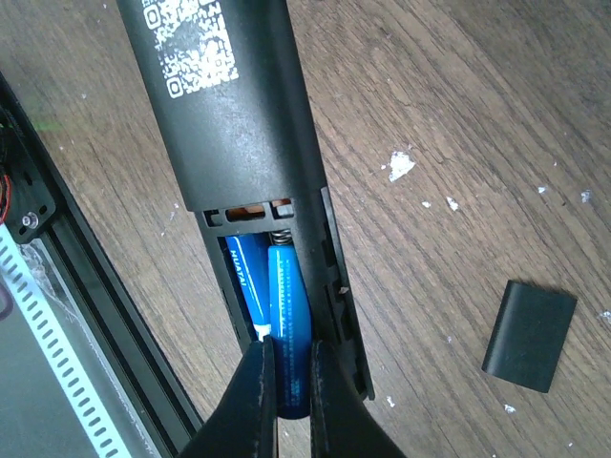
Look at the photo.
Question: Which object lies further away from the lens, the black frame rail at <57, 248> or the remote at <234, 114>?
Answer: The black frame rail.

